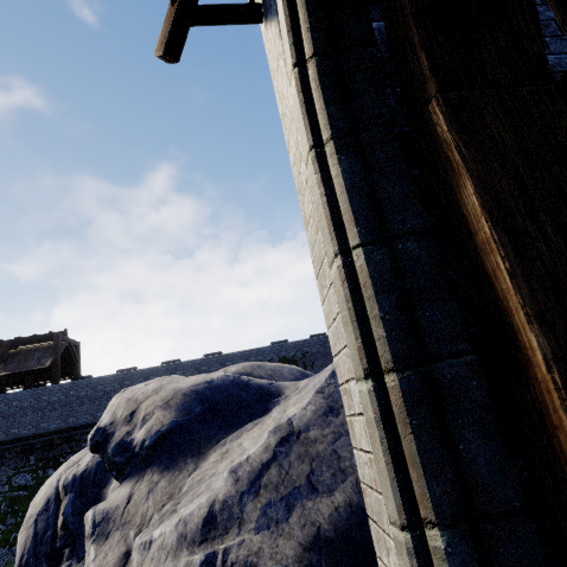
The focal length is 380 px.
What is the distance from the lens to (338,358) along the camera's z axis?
2.39 metres

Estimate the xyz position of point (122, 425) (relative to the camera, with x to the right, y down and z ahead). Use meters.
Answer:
(-1.60, 1.42, 4.04)

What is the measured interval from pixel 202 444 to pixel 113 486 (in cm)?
196

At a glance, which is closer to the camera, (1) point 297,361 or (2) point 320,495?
(2) point 320,495

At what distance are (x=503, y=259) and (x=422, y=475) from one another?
0.54 metres

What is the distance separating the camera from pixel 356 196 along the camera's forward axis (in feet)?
3.76

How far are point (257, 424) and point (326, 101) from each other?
3.45 metres

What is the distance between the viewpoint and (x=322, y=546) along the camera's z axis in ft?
8.03

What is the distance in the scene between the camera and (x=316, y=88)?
1.27 metres

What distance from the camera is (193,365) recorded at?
24.2 m

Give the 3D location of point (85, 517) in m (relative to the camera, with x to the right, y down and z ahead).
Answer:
(-1.61, 1.93, 3.36)

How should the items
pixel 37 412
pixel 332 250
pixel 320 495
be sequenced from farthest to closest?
pixel 37 412, pixel 320 495, pixel 332 250

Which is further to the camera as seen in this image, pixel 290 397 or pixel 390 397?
pixel 290 397

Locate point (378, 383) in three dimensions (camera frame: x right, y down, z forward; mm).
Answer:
(258, 264, 1003)

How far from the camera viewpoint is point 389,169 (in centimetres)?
114

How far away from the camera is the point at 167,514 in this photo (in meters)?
2.86

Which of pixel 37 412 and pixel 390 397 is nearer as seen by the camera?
pixel 390 397

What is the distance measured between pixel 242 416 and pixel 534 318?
3.84 meters

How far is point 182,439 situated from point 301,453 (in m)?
1.33

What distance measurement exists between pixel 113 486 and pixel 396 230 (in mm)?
5178

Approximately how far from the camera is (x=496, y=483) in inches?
33.8

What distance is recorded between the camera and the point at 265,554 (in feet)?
7.79

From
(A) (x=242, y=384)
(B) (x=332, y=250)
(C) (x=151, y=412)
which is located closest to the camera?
(B) (x=332, y=250)
